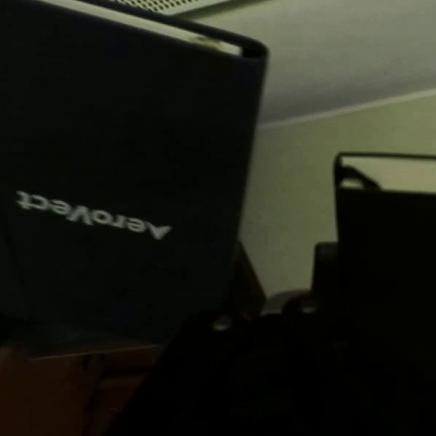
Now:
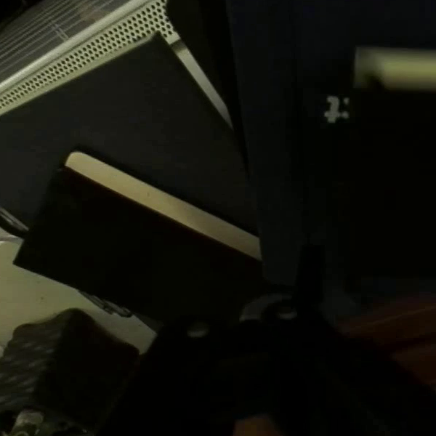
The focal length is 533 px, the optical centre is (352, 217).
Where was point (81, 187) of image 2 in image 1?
out of view
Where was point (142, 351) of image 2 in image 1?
out of view
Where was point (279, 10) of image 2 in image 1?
out of view
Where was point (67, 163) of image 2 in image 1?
out of view
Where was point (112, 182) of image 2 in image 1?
out of view
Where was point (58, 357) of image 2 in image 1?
out of view
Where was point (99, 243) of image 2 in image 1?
out of view
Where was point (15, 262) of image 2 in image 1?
out of view
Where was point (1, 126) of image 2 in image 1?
out of view
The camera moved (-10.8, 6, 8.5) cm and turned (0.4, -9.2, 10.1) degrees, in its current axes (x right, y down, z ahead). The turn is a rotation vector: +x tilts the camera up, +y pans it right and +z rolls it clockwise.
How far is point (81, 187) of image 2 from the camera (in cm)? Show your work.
Same point in image 1: out of view, so can't triangulate
Estimated depth ≈ 26.6 cm
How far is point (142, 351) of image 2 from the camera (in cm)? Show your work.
Same point in image 1: out of view, so can't triangulate
Estimated depth ≈ 41.2 cm
